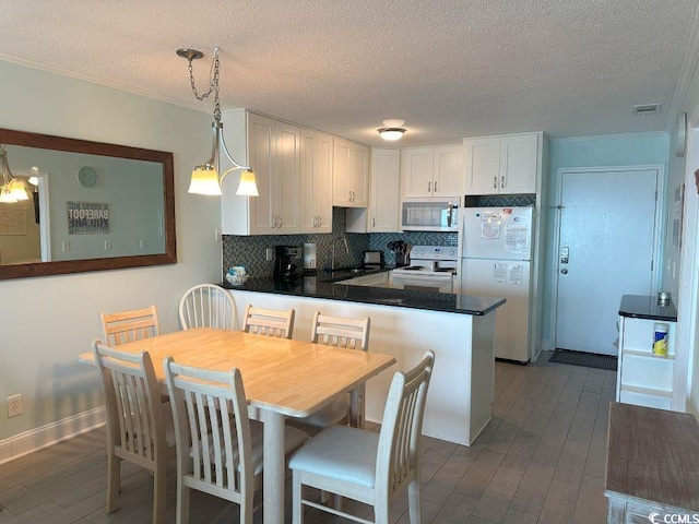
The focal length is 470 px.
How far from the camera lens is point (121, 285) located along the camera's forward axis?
333 cm

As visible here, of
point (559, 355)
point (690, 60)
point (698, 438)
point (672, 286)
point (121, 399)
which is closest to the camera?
point (698, 438)

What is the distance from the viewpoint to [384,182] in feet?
18.4

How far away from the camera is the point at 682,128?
296cm

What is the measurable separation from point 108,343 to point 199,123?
195 cm

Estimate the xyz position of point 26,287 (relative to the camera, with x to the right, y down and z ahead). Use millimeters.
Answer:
(-1916, 152, 2797)

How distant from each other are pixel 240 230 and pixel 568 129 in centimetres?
314

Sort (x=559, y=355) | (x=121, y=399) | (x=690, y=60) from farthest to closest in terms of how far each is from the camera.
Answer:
(x=559, y=355), (x=690, y=60), (x=121, y=399)

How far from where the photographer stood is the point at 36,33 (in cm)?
234

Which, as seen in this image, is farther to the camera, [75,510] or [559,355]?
[559,355]

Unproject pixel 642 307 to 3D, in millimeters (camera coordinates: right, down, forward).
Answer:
(2171, 336, 3488)

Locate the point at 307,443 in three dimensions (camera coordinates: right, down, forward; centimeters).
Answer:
(-18, 78, 203)

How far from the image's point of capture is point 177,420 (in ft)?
6.40

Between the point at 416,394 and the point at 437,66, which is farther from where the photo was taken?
the point at 437,66

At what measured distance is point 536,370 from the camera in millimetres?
4508

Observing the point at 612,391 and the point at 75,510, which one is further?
the point at 612,391

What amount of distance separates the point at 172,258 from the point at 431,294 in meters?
2.00

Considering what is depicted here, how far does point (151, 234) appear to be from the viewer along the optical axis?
3.48 meters

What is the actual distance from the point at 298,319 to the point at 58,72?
2.26 m

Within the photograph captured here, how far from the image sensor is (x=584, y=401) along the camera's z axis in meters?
3.76

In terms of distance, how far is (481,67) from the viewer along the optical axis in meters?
2.71

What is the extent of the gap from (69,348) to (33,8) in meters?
1.99

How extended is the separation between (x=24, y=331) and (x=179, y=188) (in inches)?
57.3
